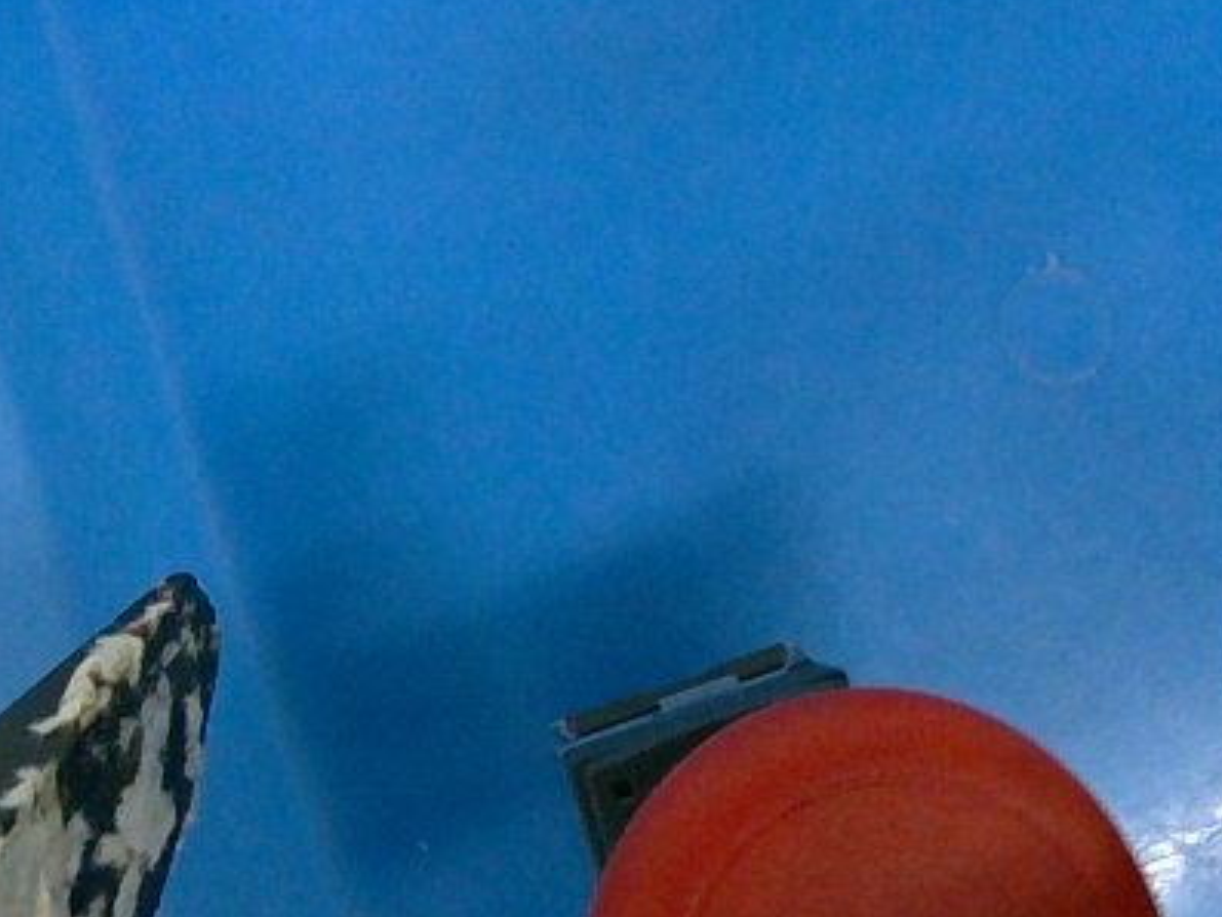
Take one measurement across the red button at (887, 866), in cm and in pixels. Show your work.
Physical span ≈ 3.3 cm
Endpoints: (607, 866), (1137, 866)
Span in the image = 1137 − 607 = 530 px
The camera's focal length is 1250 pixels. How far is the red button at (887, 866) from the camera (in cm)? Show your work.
Distance = focal length × physical span ÷ span in the image = 1250 × 3.3 ÷ 530 = 7.8 cm
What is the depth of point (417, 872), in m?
0.14
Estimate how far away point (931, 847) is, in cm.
7.5
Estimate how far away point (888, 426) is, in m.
0.16
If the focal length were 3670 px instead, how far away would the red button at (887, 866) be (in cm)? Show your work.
Distance = focal length × physical span ÷ span in the image = 3670 × 3.3 ÷ 530 = 22.9 cm
